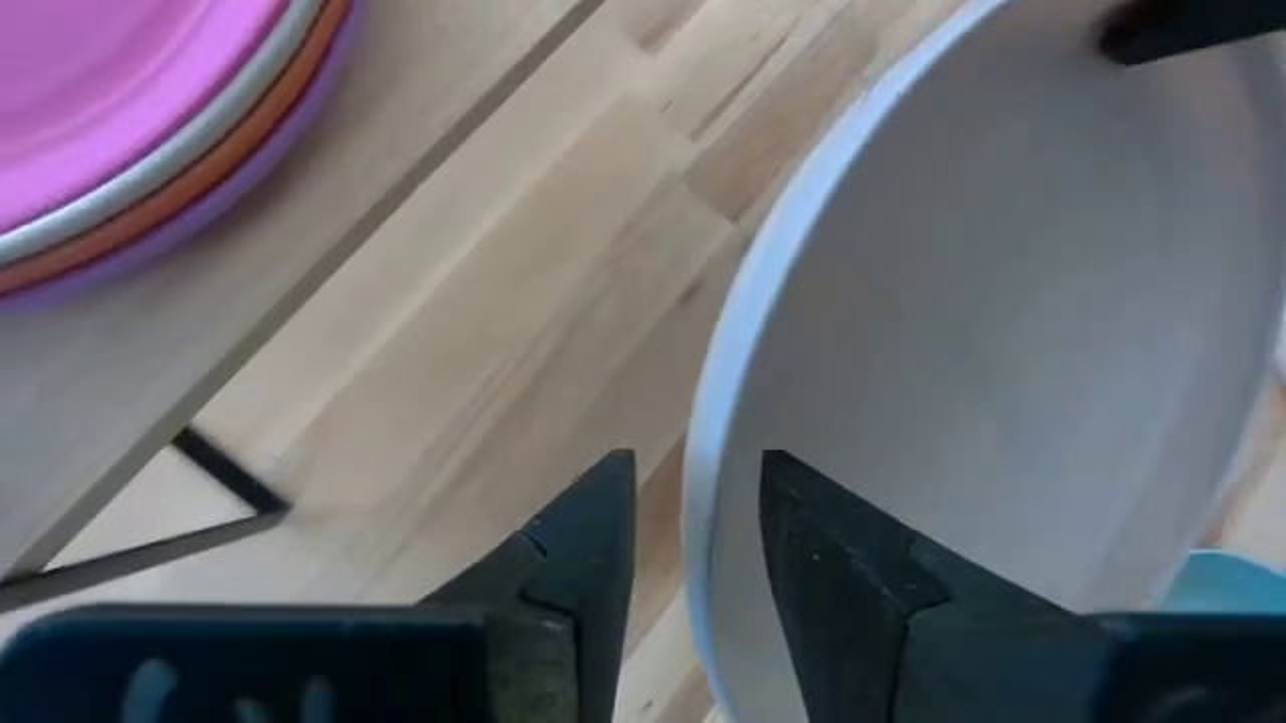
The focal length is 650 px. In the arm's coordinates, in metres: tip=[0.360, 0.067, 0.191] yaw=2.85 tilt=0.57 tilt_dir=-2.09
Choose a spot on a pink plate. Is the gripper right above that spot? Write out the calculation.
Pink plate: at (113, 67)
Going straight down, the gripper lands at: (610, 497)
Error right in the picture ≈ -0.118 m
Error up in the picture ≈ 0.085 m
Picture right, in the arm's axes = (cos(yaw), sin(yaw)) = (cos(2.85), sin(2.85)) = (-0.958, 0.287)
Picture up, in the arm's axes = (-sin(yaw), cos(yaw)) = (-0.287, -0.958)
Move = error right * picture right + error up * picture up = -0.118 * (-0.958, 0.287) + 0.085 * (-0.287, -0.958) = (0.089, -0.115) m
Goal = tip + move = (0.360, 0.067) + (0.089, -0.115) = (0.449, -0.048) m
Length of the move = sqrt(0.089^2 + (-0.115)^2) = 0.145 m
Lined up (within 0.02 m)? 0.145 >= 0.02, so no
